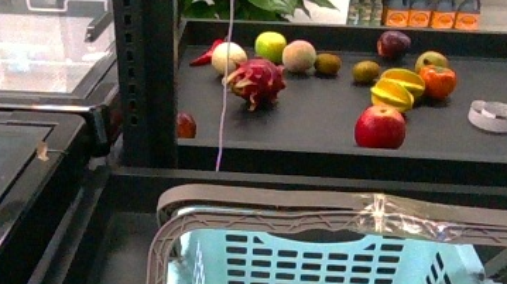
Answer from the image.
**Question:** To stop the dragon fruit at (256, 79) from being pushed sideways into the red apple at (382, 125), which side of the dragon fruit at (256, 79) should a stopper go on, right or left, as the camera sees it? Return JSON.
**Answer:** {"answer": "right"}

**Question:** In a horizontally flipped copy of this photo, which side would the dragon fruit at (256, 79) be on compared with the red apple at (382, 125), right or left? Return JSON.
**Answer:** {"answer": "right"}

